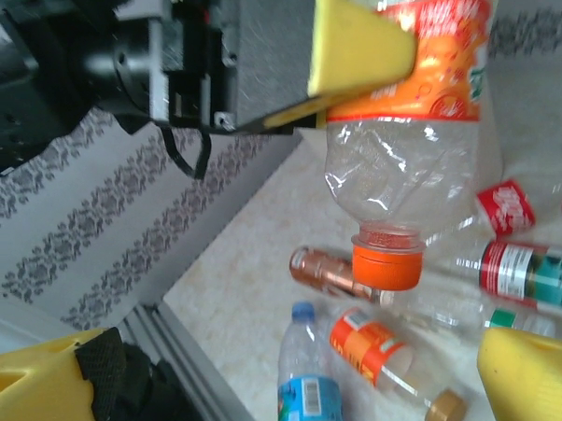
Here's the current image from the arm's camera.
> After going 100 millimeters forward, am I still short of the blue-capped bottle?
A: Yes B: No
A
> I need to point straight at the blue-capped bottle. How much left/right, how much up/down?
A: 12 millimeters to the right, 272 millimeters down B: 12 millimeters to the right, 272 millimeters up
A
